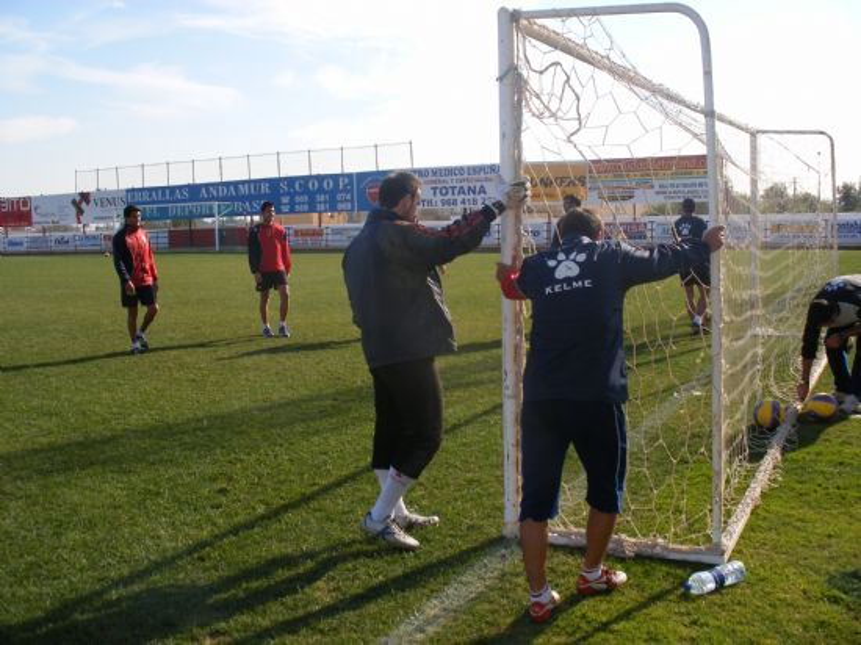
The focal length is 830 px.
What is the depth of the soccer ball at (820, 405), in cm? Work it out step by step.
Edges: (802, 407), (839, 407)
True span: about 29.1 cm
Span in pixels = 839 - 802 = 37 px
Depth = focal length * true span / span in pixels = 830 * 29.1 / 37 = 652.8 cm
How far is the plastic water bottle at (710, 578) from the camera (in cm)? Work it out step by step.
Edges: (683, 588), (745, 569)
True span: about 30.2 cm
Span in pixels = sqrt((745 - 683)^2 + (588 - 569)^2) = 65 px
Depth = focal length * true span / span in pixels = 830 * 30.2 / 65 = 385.6 cm
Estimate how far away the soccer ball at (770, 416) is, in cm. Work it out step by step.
Edges: (768, 399), (768, 430)
True span: about 24.6 cm
Span in pixels = 430 - 399 = 31 px
Depth = focal length * true span / span in pixels = 830 * 24.6 / 31 = 658.6 cm
